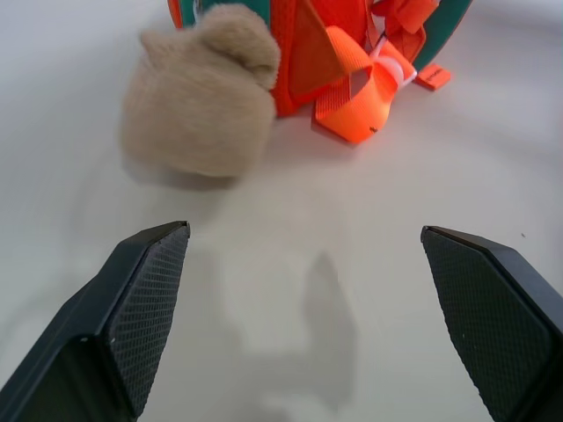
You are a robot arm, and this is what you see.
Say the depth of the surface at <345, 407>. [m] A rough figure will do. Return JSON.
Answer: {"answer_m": 0.14}
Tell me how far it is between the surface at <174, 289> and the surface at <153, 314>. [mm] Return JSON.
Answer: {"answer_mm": 17}
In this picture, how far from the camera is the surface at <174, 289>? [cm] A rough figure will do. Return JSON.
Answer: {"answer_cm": 9}
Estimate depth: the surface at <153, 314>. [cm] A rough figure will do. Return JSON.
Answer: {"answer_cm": 8}
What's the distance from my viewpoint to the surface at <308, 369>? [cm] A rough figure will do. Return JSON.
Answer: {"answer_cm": 15}
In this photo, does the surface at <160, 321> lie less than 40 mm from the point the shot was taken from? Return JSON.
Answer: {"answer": false}
